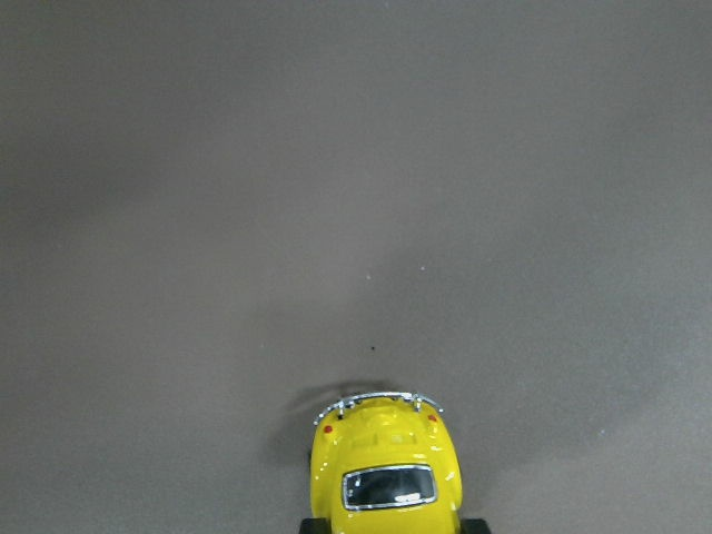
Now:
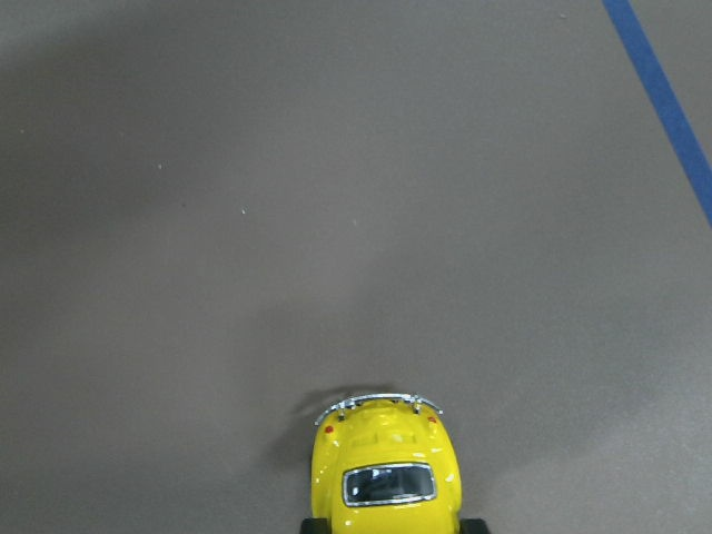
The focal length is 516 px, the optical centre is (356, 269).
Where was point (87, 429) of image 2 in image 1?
[126, 192]
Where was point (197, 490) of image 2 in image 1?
[231, 249]
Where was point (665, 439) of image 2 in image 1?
[680, 218]
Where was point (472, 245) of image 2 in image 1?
[500, 32]
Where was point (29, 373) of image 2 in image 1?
[71, 139]
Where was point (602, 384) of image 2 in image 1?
[621, 165]
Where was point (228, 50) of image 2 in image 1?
out of view
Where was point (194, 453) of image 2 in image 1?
[228, 216]
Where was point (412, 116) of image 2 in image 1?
out of view
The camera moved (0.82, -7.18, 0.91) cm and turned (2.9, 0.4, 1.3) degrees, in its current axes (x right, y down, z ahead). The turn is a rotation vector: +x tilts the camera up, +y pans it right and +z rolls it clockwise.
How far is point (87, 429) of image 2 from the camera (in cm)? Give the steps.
In image 1: (126, 192)
Lens distortion: small
Corrected for the turn = (126, 192) rotated by (-2.9, -0.4, -1.3) degrees = (122, 224)
Shift in y = 224 - 429 = -205 px
Pixels from centre = 224 - 269 = -45 px
Depth = (focal length * move down - pixels from centre * move ahead) / shift = (516 * (-7.18) - (-45) * 0.91) / (-205) = (-3704.88 - (-40.95)) / (-205) = -3663.93 / (-205) = 17.9 cm
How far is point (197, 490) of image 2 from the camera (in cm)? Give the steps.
In image 1: (231, 249)
Lens distortion: small
Corrected for the turn = (231, 249) rotated by (-2.9, -0.4, -1.3) degrees = (227, 278)
Shift in y = 278 - 490 = -212 px
Pixels from centre = 278 - 269 = 9 px
Depth = (focal length * move down - pixels from centre * move ahead) / shift = (516 * (-7.18) - 9 * 0.91) / (-212) = (-3704.88 - 8.19) / (-212) = -3713.07 / (-212) = 17.5 cm
